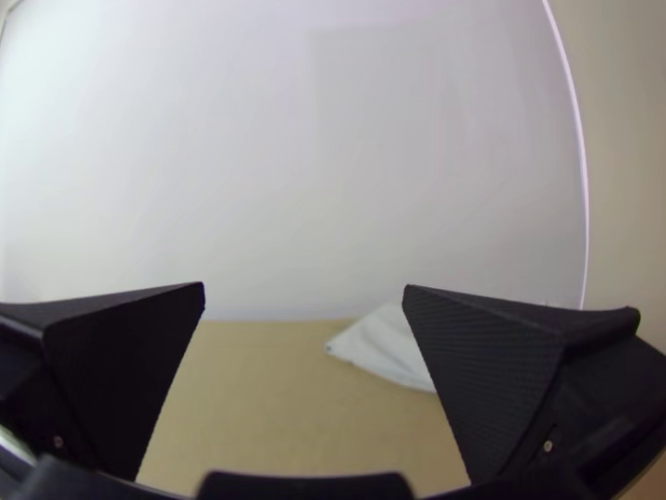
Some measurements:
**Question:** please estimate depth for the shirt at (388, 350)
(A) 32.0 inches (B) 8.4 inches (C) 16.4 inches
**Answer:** C

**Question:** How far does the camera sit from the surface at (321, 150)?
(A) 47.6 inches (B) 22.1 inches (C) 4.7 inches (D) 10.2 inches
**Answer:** B

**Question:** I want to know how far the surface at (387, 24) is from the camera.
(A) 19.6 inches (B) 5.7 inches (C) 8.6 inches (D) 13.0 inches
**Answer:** A

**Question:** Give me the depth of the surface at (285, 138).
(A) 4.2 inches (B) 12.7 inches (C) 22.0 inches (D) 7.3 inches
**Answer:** C

